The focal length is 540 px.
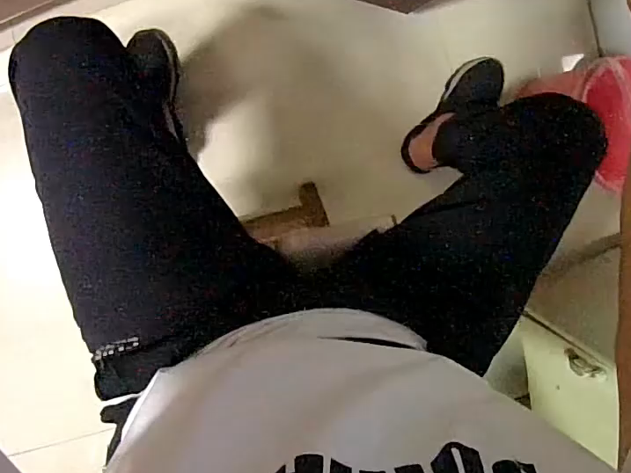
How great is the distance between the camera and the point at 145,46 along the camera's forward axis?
90.1 cm

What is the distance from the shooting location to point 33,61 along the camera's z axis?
449mm

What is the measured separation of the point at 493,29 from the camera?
1.042 meters

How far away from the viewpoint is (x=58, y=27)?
1.492 ft

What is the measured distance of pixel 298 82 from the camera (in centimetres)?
102.6

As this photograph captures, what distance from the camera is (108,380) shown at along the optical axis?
0.473 metres

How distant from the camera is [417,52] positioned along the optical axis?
104.2cm

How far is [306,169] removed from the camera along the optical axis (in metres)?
1.027

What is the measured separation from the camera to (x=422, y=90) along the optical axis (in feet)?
3.437
